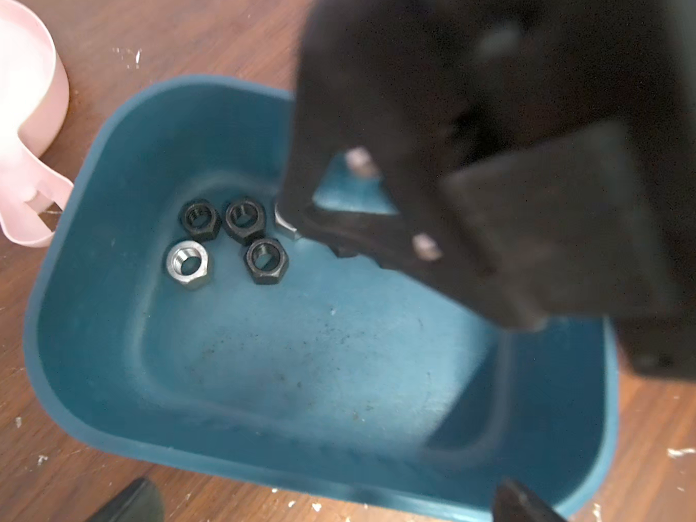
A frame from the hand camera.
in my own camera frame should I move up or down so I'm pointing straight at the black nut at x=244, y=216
Up
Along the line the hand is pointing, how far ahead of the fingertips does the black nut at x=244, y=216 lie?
0.152 m
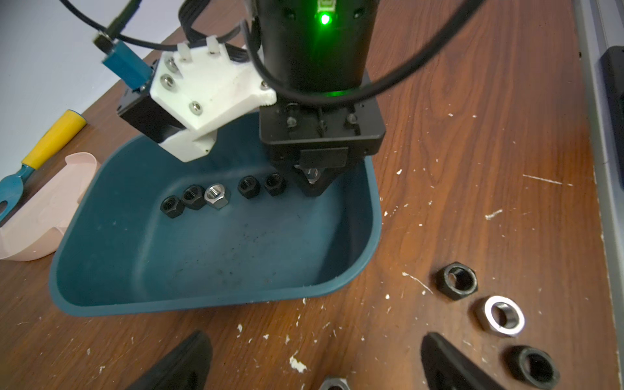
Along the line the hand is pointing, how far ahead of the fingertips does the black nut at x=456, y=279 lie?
0.072 m
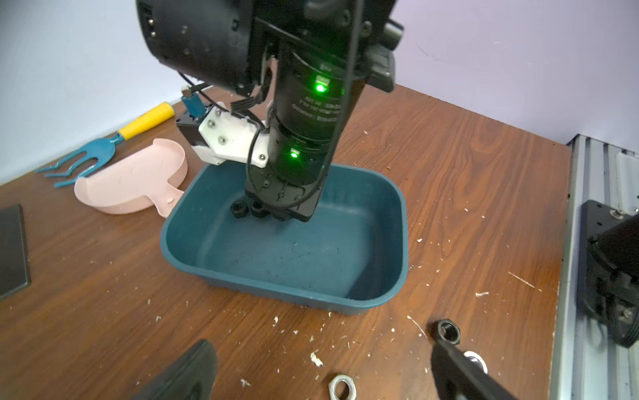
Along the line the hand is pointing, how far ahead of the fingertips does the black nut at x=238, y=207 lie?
0.226 m
